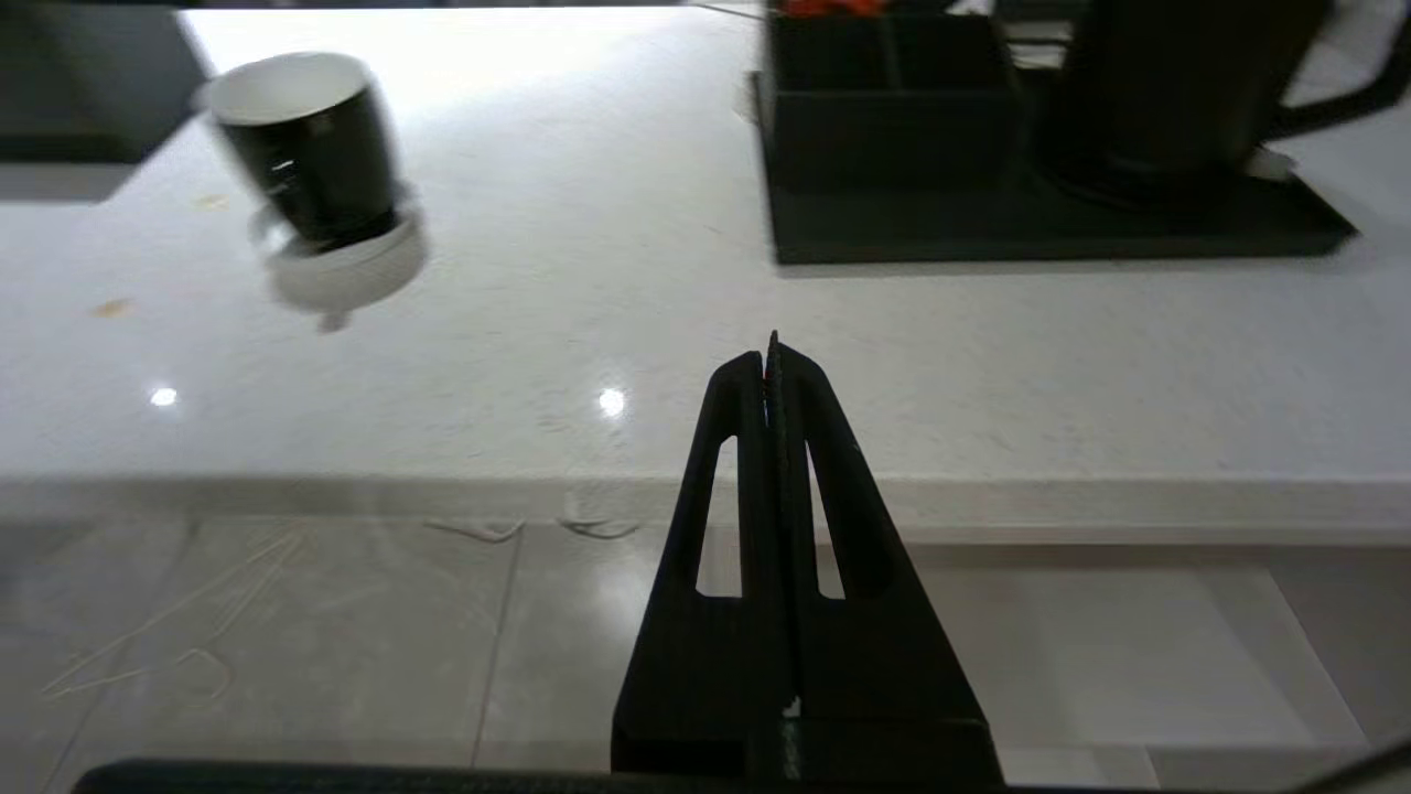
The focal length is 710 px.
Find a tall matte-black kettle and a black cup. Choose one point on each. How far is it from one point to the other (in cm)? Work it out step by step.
Tall matte-black kettle: pixel (1163, 111), depth: about 42.5 cm
Black cup: pixel (291, 103), depth: about 38.3 cm
Gap across the image: about 50.4 cm
Depth gap = 42.5 - 38.3 = 4.2 cm
Total distance = sqrt(gap across the image^2 + depth gap^2) = sqrt(50.4^2 + 4.2^2) = 50.6 cm
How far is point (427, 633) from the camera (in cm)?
120.7
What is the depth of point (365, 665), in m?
1.18
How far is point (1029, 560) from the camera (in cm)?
74.3
